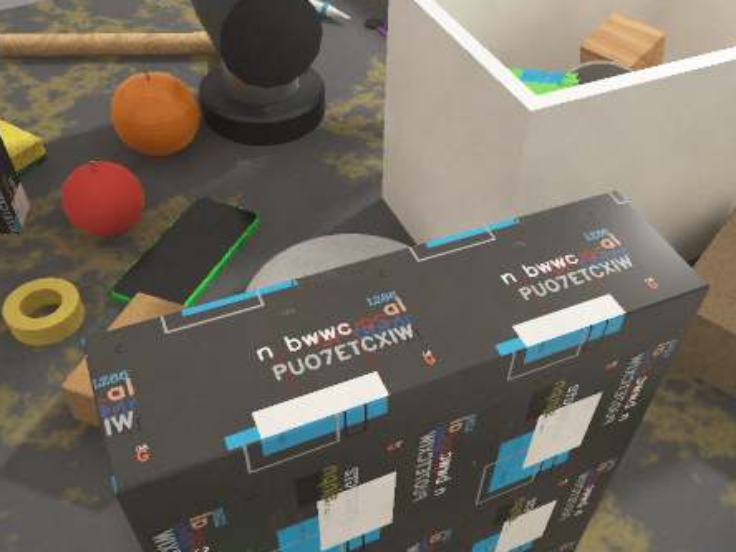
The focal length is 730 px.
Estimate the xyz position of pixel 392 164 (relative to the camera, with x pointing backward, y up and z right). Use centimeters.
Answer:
(-68.8, 10.3, 2.3)

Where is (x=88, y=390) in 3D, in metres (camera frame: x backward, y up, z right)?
(-0.521, -0.079, -0.192)

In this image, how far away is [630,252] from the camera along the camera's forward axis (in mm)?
265

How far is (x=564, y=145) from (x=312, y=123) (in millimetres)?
373

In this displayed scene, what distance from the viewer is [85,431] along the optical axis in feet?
1.786

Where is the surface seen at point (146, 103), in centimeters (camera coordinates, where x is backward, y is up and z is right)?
(-71.9, 16.3, -20.9)

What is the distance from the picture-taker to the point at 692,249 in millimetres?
667

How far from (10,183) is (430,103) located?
1.248 ft

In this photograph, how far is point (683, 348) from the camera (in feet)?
1.891

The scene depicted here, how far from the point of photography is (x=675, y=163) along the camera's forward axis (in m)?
0.560

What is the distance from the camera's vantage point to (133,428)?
0.211m

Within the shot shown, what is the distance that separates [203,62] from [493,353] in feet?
2.523

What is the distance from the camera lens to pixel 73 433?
1.783 feet

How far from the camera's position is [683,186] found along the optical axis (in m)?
0.588

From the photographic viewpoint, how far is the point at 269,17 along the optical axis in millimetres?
703
